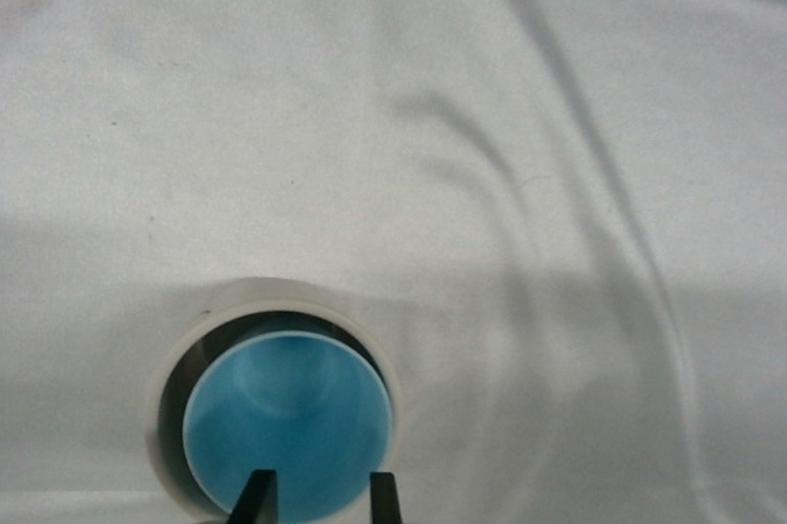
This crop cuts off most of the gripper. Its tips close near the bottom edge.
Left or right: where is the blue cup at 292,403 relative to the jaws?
left
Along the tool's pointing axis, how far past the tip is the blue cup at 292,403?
around 4.3 in
